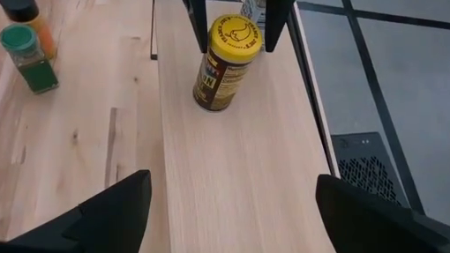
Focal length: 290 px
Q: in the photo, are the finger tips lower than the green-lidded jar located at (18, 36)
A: Yes
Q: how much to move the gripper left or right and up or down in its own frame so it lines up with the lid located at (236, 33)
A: Right 0.014 meters, up 0.052 meters
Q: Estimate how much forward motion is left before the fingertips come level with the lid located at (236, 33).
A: Approximately 0.177 meters
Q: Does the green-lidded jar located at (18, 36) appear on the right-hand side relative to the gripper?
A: No
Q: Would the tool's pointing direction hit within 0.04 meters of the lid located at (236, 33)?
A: No
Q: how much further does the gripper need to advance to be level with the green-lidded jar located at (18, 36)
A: Approximately 0.308 meters
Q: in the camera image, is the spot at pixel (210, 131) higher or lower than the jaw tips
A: Higher
